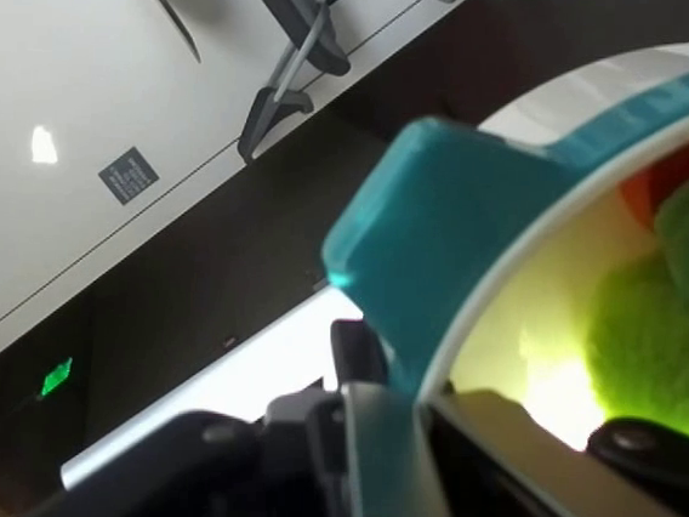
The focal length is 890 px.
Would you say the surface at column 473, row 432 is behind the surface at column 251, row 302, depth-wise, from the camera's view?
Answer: No.
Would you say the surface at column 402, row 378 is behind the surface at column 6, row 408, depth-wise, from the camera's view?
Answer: No.
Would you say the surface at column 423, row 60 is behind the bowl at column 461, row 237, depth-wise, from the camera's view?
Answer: Yes.
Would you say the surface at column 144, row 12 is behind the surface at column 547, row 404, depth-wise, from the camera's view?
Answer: Yes.
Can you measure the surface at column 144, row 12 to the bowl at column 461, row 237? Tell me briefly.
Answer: About 3.16 m apart.
